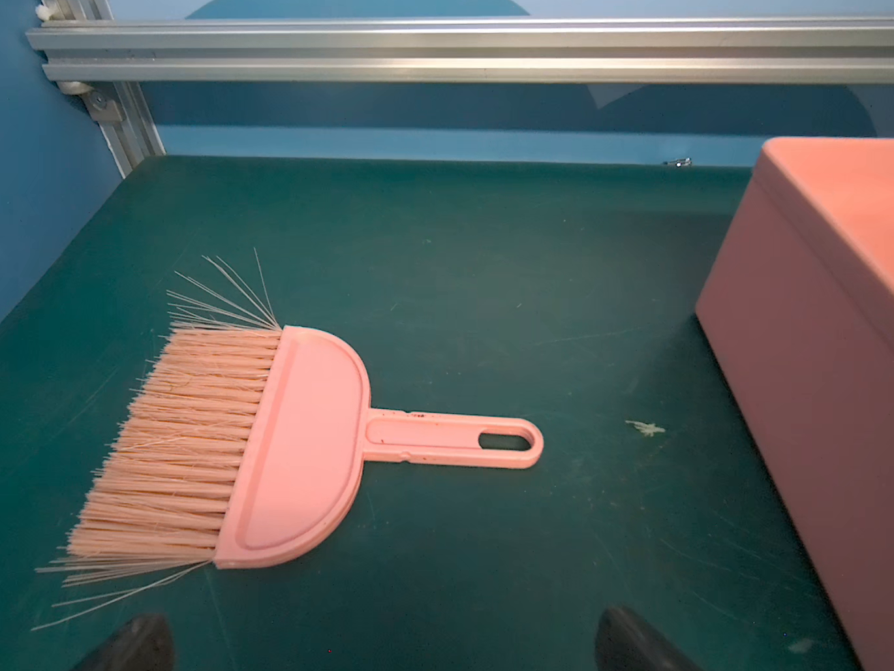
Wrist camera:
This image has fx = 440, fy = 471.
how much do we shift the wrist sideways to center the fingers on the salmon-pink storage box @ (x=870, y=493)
Right: 0.154m
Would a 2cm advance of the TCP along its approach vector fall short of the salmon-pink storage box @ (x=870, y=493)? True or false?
True
